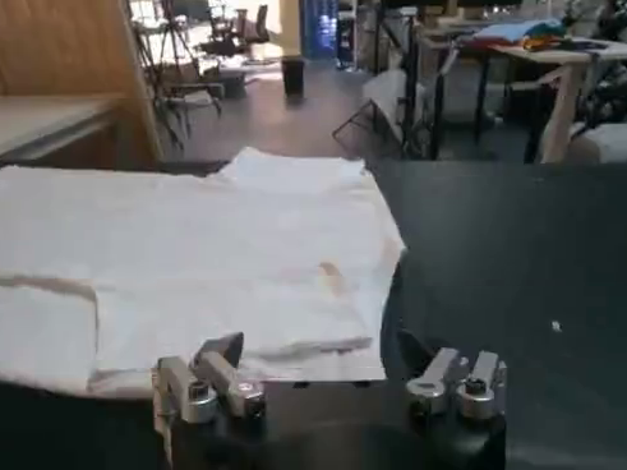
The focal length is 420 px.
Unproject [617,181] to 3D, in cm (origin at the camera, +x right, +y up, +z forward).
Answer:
(34.4, 6.0, 47.5)

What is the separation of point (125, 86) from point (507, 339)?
1.370 m

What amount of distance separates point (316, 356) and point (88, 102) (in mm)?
1126

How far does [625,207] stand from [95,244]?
53.4cm

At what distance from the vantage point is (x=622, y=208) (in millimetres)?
423

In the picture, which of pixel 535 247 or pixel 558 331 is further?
pixel 535 247

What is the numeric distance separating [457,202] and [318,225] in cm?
15.7

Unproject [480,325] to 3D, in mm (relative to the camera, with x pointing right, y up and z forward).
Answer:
(116, -63, 291)

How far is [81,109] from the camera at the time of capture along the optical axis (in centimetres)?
104.4

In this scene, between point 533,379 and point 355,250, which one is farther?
point 355,250

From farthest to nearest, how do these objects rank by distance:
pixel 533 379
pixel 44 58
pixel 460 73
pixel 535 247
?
pixel 460 73
pixel 44 58
pixel 535 247
pixel 533 379

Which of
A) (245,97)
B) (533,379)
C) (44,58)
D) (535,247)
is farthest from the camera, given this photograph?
(245,97)

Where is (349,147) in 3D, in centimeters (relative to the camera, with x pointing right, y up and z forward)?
(27.2, 67.2, 323.0)

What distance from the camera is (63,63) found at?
1332 millimetres

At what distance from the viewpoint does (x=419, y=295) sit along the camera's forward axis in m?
0.323

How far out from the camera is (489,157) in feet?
9.504

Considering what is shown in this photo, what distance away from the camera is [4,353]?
0.263m

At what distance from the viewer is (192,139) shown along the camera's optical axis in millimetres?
3627

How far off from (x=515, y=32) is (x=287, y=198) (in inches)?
61.56

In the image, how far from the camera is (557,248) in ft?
1.208

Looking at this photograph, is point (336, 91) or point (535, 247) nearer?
point (535, 247)

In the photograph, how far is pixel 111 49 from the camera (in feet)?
4.197
